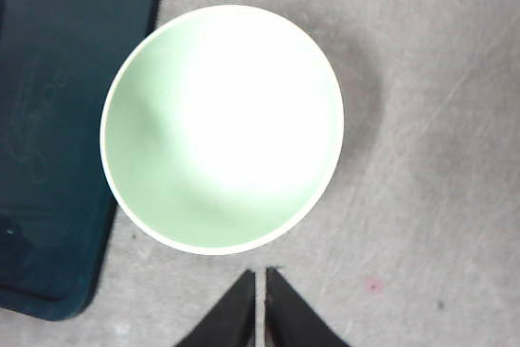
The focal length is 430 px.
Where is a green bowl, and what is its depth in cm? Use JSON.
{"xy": [222, 126], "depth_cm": 28.9}
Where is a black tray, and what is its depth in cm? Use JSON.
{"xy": [38, 124], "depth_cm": 31.2}
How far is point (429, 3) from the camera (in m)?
0.269
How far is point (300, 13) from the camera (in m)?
0.287
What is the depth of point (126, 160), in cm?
25.7
